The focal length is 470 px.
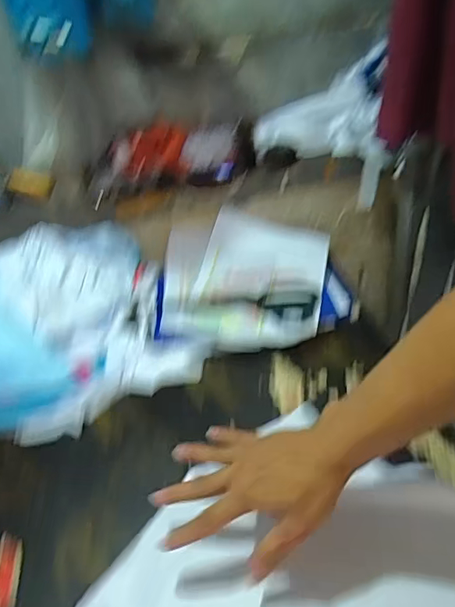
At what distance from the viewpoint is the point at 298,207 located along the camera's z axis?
87.5 centimetres

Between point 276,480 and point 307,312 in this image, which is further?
point 307,312

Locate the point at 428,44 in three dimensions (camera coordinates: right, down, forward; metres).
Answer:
(0.292, -0.379, 0.666)

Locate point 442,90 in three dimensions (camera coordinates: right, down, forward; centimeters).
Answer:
(33.8, -33.7, 72.8)

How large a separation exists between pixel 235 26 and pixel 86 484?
712 mm

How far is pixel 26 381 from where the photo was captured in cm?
65.3

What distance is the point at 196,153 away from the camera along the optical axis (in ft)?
2.709

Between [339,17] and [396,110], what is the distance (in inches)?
7.22

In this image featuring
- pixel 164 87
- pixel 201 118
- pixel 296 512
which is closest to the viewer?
pixel 296 512

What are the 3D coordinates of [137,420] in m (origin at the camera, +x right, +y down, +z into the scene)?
(-0.123, 0.156, 0.656)

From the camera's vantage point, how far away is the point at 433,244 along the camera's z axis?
3.249 ft

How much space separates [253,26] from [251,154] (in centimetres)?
20.8

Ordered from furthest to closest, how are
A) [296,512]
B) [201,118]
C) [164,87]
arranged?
[201,118]
[164,87]
[296,512]

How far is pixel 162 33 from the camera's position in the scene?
2.281 feet

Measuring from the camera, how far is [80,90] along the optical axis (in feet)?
2.259

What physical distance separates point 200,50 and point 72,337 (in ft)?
1.667

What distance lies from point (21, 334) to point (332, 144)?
62.9cm

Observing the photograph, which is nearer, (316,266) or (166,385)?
(166,385)

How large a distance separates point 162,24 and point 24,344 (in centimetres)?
53.0

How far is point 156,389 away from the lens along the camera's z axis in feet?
2.240

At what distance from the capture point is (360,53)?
820mm

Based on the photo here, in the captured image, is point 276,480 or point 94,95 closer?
point 276,480

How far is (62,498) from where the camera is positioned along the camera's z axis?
1.883 ft
